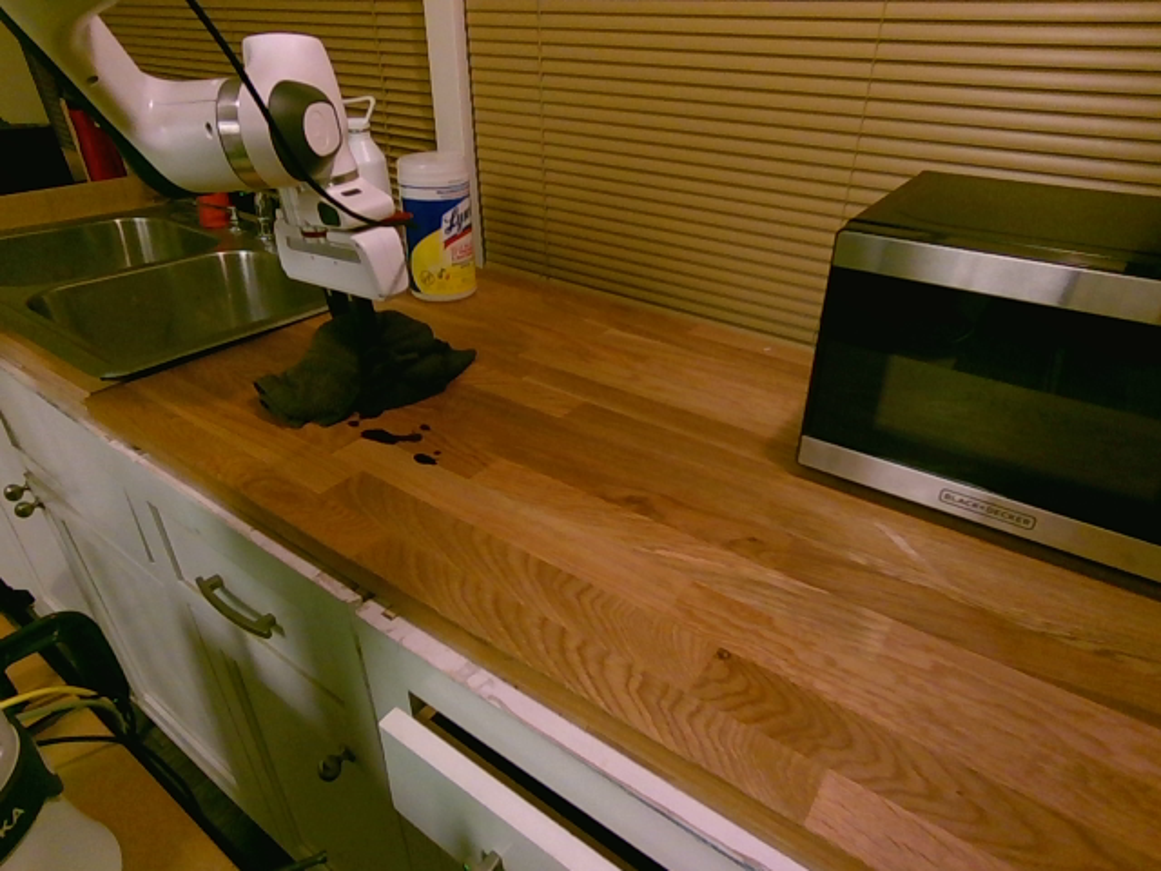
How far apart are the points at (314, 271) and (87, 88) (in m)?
0.280
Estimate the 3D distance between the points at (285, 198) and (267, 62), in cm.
13.4
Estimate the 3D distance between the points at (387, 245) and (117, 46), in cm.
26.3
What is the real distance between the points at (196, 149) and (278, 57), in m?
0.114
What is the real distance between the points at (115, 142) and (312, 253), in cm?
21.4
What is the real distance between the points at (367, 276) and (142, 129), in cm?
22.4
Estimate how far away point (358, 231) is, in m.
0.719
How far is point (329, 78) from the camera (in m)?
0.701
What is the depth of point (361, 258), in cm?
73.8
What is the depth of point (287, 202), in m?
0.734
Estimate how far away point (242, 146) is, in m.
0.616
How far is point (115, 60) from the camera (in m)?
0.565
